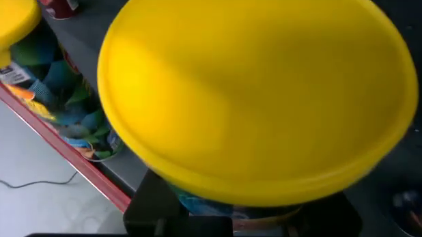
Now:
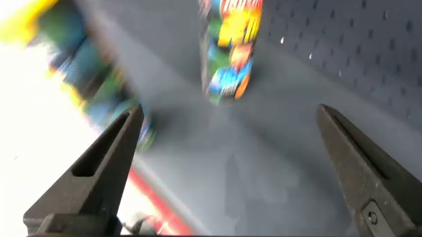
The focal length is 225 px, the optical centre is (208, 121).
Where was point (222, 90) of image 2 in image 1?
hidden
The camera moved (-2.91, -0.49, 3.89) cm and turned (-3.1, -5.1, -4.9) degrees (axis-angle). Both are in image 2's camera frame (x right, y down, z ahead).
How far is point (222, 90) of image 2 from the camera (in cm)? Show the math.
Same point in image 1: hidden, so can't triangulate
Depth ≈ 27.6 cm
